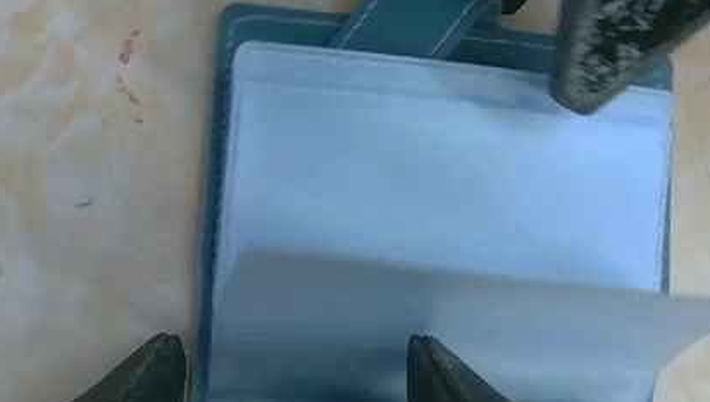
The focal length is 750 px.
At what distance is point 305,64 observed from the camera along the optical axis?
0.154 m

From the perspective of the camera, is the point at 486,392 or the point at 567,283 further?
the point at 567,283

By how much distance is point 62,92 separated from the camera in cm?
15.5

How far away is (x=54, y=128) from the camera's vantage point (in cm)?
15.3

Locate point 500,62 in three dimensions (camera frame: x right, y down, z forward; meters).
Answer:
(0.032, -0.031, 0.174)

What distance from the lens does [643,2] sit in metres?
0.134

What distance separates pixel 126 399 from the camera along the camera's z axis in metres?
0.104

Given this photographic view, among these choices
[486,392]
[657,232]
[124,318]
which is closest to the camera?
[486,392]

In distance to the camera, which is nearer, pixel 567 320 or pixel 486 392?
pixel 486 392

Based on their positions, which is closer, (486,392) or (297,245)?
(486,392)

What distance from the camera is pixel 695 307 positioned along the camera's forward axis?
0.175 metres

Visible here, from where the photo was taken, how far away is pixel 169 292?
0.153 m

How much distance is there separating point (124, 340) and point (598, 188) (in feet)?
0.354

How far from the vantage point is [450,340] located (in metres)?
0.158

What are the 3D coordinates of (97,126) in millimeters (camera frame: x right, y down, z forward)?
(-55, -16, 155)

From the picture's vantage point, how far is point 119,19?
16.0 cm

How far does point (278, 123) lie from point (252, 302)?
0.037 metres

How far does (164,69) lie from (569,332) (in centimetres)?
10.4

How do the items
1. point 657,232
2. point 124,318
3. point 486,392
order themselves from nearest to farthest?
1. point 486,392
2. point 124,318
3. point 657,232

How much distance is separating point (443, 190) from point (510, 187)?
0.050ft

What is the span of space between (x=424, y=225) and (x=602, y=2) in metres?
0.054

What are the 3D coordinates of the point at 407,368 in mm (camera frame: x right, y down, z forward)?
(11, 34, 152)
